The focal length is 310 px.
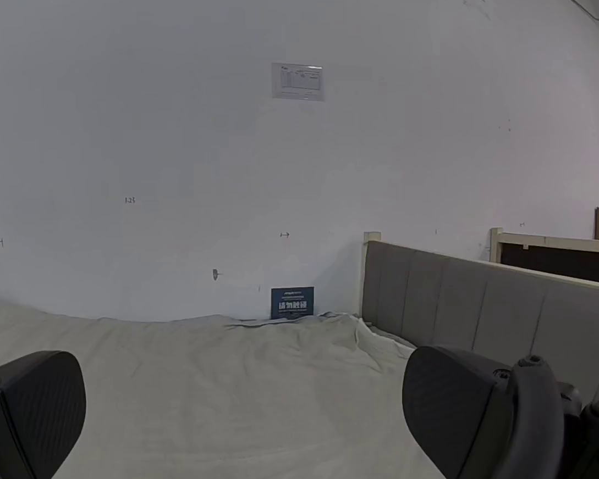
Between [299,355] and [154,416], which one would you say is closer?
[154,416]

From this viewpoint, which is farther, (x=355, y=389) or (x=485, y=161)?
(x=485, y=161)

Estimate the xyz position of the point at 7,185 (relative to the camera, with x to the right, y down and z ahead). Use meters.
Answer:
(-1.219, -0.191, 0.908)

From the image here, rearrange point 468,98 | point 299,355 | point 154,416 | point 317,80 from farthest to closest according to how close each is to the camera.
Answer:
point 468,98 → point 317,80 → point 299,355 → point 154,416

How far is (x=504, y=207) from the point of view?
61.98 inches

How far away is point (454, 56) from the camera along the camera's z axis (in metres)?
1.408

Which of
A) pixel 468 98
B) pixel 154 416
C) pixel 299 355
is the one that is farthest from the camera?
pixel 468 98

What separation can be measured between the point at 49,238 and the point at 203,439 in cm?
103.6

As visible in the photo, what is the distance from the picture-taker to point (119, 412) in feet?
1.694

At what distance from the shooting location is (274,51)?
115.6cm

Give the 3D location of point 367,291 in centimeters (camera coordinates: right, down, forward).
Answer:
(26.4, 20.1, 118.7)

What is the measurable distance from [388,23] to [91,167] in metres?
1.545

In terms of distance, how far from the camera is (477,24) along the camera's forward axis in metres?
1.451

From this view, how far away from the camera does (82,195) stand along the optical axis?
1.015 metres

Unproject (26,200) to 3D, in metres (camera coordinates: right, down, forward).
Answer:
(-1.114, -0.131, 0.944)

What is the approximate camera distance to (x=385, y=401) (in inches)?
24.67

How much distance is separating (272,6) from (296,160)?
2.372 ft

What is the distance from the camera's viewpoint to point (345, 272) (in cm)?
133.3

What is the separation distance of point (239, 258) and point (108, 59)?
39.54 inches

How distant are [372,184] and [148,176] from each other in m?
0.931

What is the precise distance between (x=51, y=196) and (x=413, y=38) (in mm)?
1863

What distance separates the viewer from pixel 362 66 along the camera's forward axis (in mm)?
1269
